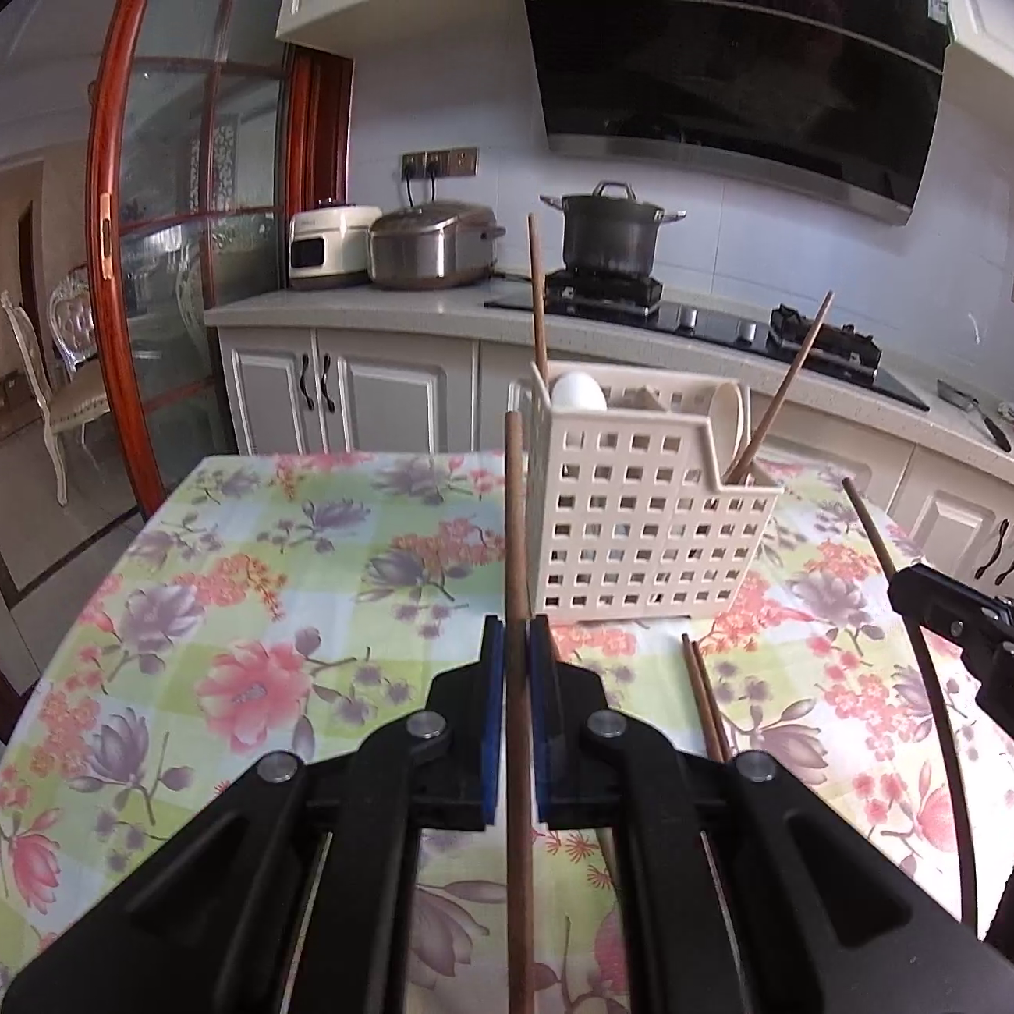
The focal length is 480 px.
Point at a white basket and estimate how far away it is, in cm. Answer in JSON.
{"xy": [637, 526], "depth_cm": 26.1}
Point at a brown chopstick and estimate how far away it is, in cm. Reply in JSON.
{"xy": [919, 646], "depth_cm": 14.1}
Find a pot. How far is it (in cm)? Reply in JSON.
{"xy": [607, 234], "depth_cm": 78.2}
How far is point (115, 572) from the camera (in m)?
0.30
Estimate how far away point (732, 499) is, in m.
0.26
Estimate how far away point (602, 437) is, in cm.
23.2
